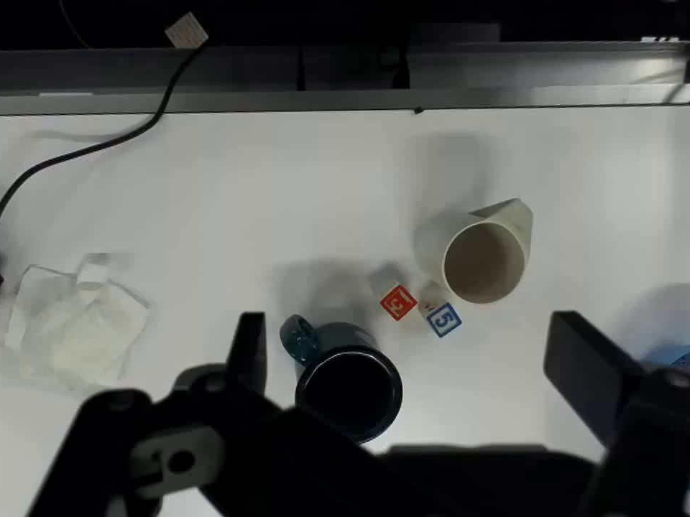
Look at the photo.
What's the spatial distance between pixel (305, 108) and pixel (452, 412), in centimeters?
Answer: roughly 38.2 centimeters
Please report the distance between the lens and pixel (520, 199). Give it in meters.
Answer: roughly 0.580 meters
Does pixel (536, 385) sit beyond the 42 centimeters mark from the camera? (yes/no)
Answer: yes
